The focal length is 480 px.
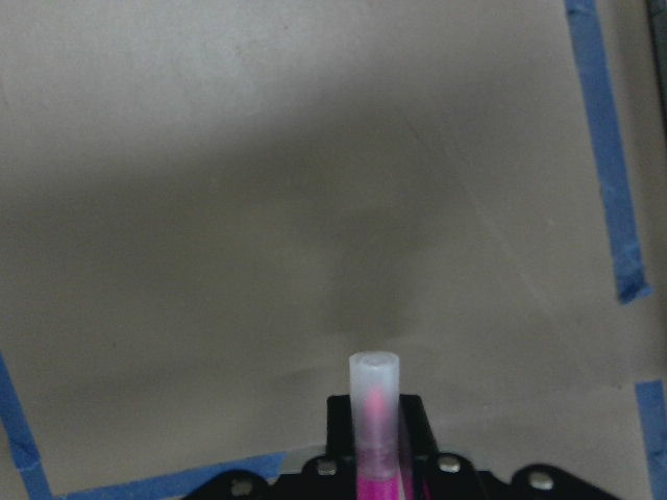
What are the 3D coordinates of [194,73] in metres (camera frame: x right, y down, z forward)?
(-0.050, -0.063, 0.170)

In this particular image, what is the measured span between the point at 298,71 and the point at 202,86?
0.03 m

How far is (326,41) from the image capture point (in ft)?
0.55

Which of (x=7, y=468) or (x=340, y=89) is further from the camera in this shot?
(x=7, y=468)

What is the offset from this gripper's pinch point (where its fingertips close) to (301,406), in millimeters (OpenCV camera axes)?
(-26, 2, 26)

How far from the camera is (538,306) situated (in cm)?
17.8

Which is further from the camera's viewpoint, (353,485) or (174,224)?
(174,224)

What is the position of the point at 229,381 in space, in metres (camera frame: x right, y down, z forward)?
(-0.041, 0.050, 0.186)

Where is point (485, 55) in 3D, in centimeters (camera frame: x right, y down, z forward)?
(5.1, -6.8, 16.6)

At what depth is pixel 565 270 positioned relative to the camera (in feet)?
0.58

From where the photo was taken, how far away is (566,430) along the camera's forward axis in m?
0.18

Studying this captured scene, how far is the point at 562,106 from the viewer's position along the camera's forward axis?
168mm

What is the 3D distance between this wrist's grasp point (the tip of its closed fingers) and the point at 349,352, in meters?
0.03

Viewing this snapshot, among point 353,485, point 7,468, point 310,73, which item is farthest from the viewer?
point 7,468

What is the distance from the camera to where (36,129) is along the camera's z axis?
0.17 meters

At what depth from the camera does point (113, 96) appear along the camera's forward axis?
17.2 centimetres

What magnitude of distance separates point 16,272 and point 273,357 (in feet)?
0.34

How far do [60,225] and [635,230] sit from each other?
0.21 meters

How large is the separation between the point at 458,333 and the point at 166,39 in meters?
0.15

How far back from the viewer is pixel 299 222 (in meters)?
0.18

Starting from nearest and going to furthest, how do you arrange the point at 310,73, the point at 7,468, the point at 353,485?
the point at 353,485 → the point at 310,73 → the point at 7,468

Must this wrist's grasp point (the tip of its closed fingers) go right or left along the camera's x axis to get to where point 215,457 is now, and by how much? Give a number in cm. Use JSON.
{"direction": "left", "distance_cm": 6.0}

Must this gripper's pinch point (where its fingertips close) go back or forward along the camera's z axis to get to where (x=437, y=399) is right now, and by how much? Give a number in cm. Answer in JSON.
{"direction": "forward", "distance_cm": 2.4}

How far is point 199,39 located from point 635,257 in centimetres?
17.3

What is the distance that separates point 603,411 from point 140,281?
182 millimetres

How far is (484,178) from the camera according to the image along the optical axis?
0.17m
